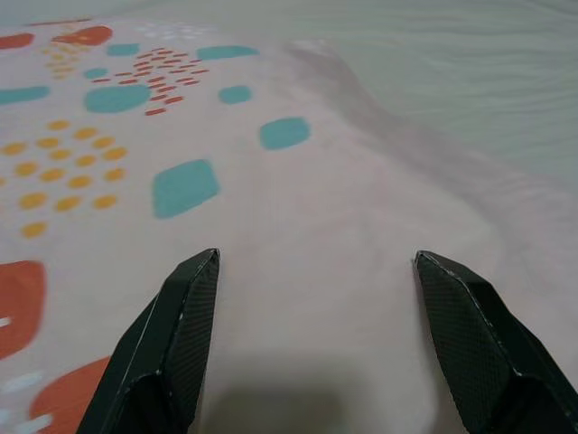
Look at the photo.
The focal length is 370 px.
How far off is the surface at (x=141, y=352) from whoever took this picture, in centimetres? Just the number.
7
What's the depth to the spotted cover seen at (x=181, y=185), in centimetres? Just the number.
14
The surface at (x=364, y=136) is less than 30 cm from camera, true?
yes
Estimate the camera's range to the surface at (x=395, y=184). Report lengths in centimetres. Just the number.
14
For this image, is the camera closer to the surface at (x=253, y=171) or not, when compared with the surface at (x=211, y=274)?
no
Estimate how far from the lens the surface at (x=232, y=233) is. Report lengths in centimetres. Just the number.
12
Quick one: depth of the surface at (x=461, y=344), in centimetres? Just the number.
8
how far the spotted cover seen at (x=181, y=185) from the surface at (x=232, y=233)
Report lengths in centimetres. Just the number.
3
